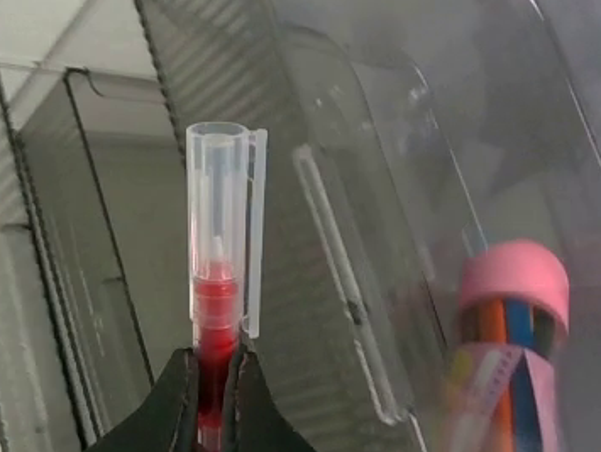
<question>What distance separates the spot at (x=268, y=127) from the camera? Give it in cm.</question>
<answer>approx. 18.1 centimetres</answer>
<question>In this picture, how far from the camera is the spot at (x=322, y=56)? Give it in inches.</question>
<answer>approx. 11.7 inches</answer>
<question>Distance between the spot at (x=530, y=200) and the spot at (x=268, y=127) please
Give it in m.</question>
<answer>approx. 0.170 metres</answer>
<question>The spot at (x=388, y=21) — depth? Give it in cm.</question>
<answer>approx. 30.1 centimetres</answer>
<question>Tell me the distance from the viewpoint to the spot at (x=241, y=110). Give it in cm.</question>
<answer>approx. 18.8 centimetres</answer>
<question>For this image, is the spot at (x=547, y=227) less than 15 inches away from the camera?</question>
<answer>yes</answer>
